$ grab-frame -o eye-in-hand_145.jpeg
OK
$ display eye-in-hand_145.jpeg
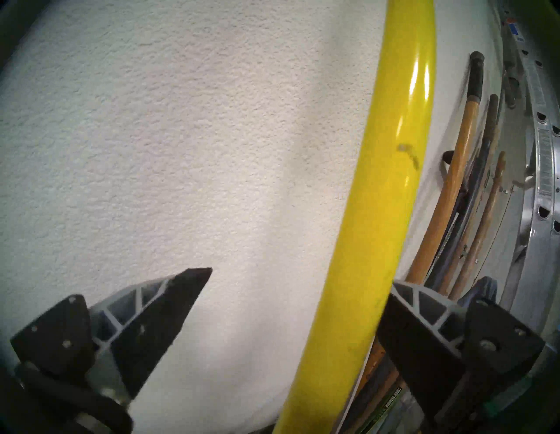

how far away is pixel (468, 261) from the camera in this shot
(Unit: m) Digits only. 0.581
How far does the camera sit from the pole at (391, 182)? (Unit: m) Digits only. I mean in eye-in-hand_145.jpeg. 0.068
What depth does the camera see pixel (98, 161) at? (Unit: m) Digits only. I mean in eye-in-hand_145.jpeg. 0.126
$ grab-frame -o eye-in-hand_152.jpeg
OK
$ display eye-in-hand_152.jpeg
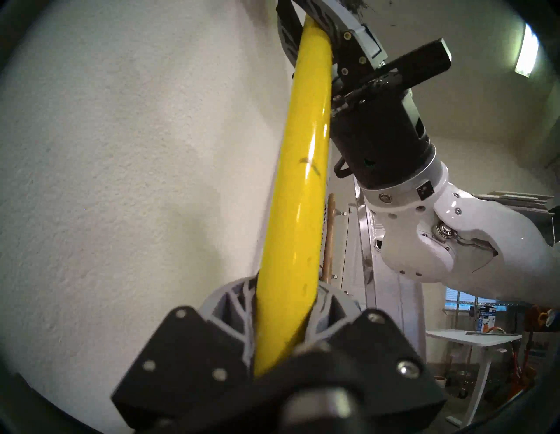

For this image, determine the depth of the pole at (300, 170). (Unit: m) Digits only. 0.101
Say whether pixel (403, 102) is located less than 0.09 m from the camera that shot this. No.
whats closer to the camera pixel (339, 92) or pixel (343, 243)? pixel (339, 92)
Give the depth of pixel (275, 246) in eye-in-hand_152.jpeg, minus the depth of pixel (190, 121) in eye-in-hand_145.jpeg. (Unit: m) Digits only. -0.058
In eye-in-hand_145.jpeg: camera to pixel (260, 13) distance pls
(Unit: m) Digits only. 0.146
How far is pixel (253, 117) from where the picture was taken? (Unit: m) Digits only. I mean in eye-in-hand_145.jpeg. 0.179
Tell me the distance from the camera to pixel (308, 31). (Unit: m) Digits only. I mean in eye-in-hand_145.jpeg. 0.174
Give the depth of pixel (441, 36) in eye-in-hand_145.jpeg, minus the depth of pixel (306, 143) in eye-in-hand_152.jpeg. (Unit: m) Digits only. 0.200
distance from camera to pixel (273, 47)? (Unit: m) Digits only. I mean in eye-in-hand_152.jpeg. 0.439
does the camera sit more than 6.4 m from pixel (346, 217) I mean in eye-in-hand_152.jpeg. No.
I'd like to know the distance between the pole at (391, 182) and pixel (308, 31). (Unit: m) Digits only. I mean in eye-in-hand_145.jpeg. 0.193
